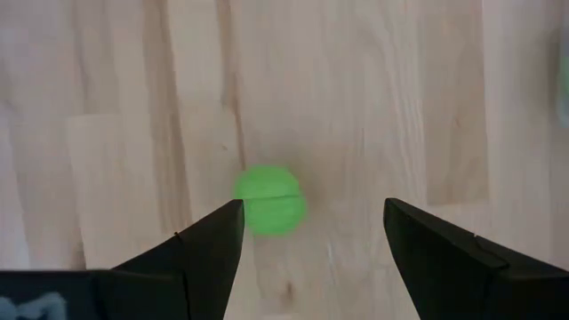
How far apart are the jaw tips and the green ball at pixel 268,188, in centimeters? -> ~8.3 centimeters
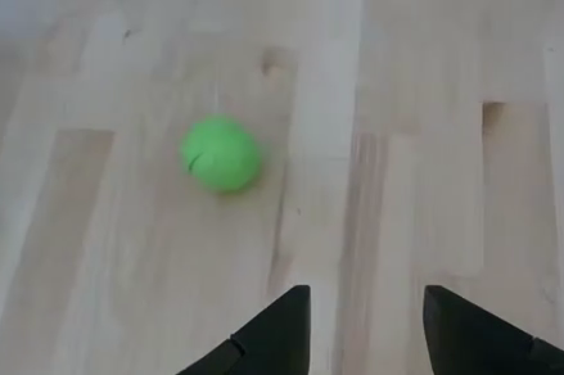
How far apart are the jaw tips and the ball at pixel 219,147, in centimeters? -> ~19.4 centimeters
